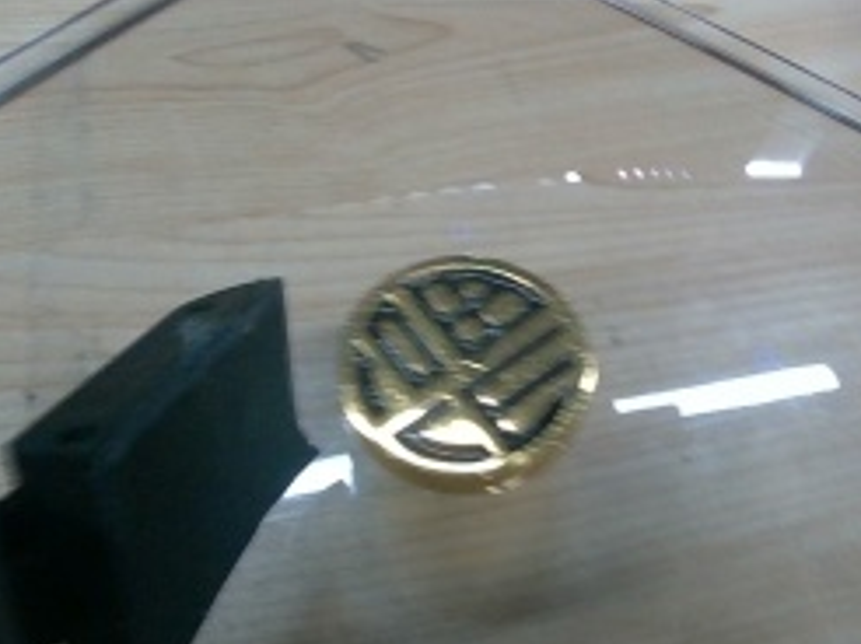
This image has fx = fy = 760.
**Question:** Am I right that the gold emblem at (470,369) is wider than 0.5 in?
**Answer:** yes

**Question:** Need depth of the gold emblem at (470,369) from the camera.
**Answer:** Depth: 99 mm.

